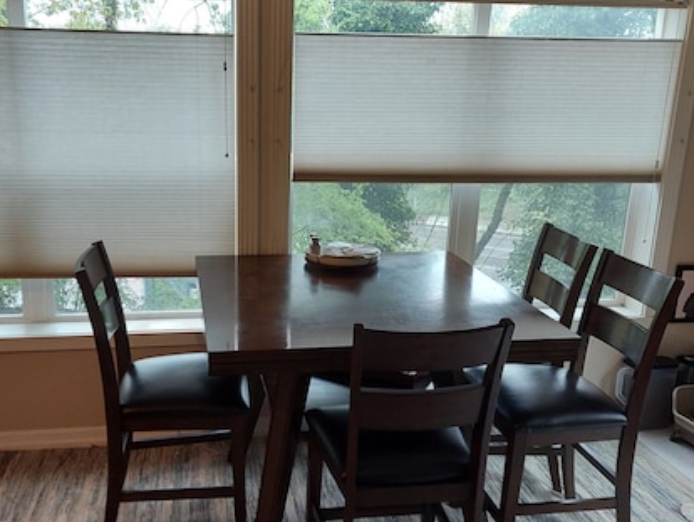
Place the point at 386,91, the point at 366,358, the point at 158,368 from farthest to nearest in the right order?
the point at 386,91 > the point at 158,368 > the point at 366,358

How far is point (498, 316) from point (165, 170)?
1.44 m

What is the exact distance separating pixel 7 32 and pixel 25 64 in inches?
5.0

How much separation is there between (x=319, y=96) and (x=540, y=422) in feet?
4.95

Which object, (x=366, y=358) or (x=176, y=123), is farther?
(x=176, y=123)

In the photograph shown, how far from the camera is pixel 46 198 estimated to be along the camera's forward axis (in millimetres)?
2783

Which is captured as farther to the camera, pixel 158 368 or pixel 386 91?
pixel 386 91

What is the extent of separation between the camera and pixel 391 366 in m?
1.77

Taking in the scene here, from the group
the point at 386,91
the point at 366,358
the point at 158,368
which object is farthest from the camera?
the point at 386,91

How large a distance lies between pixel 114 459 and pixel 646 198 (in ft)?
8.49

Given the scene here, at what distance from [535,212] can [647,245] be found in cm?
56

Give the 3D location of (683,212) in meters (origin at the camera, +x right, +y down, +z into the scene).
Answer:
(1.52, -0.22, 3.39)

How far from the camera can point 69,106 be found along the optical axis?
272 centimetres

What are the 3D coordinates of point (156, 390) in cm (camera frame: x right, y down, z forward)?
(-62, 42, 230)

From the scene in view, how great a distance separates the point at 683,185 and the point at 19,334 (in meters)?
2.97

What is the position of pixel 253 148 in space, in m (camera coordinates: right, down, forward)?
(-0.38, -0.45, 2.89)

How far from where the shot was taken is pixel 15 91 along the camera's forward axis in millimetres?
2666

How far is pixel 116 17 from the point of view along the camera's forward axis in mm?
2756

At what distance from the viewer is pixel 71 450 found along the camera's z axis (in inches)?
117

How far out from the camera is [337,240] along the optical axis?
316 cm

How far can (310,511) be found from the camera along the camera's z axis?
2.30 meters

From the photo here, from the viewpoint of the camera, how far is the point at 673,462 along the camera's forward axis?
3.15m
